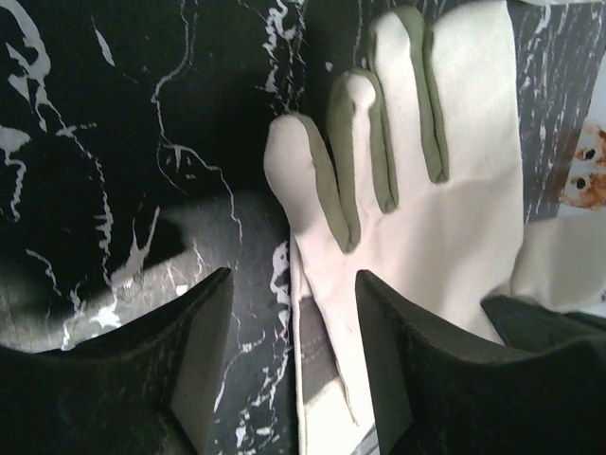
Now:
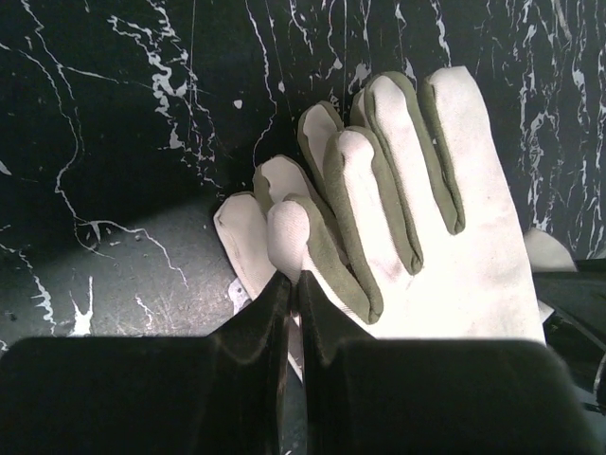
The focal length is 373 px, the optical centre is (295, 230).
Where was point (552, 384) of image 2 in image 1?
on the gripper
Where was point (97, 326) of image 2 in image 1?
[148, 266]
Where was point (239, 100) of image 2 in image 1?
[330, 63]
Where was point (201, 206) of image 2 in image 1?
hidden
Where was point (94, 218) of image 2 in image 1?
[179, 142]
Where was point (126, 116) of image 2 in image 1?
[237, 41]
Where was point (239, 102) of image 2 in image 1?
[329, 65]
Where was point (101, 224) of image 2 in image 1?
[184, 151]
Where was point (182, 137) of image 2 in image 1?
[277, 83]
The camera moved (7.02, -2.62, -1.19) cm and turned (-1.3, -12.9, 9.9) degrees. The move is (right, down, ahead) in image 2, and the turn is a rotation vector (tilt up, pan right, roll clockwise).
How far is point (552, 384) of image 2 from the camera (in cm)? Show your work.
Match in image 1: it moves with the camera, so can't triangulate
Depth ≈ 3.1 cm
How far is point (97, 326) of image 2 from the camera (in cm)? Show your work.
Match in image 1: (148, 266)
Lens distortion: small
Without the rotation = (148, 266) rotated by (1.3, 12.9, -9.9) degrees = (245, 272)
Parallax in x = 245 − 97 = 148 px
Pixels from centre = 245 − 295 = -50 px
Depth = (focal length × move right − pixels from centre × move ahead) / parallax = (373 × 7.02 − (-50) × (-1.19)) / 148 = (2618.46 − 59.5) / 148 = 2558.96 / 148 = 17.3 cm
